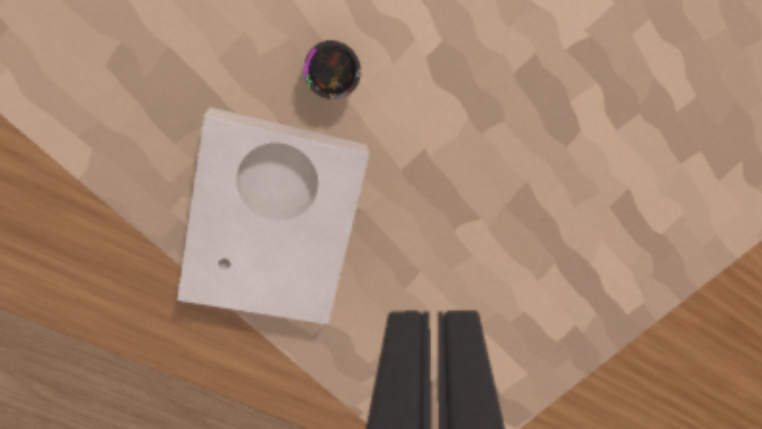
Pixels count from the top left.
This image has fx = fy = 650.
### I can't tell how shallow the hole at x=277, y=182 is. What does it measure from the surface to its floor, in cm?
1.7 cm

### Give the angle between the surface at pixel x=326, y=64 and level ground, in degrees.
1 deg

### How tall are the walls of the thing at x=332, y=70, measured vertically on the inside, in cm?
1.9 cm

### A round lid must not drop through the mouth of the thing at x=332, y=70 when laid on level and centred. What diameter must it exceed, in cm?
2.6 cm

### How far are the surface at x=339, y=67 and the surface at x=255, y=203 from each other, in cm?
9.4 cm

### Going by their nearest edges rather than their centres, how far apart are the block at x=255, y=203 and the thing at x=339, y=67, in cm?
2.4 cm

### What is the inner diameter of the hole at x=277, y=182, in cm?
4.6 cm

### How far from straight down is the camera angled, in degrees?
19 deg

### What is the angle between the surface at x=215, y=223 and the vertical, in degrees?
90 deg

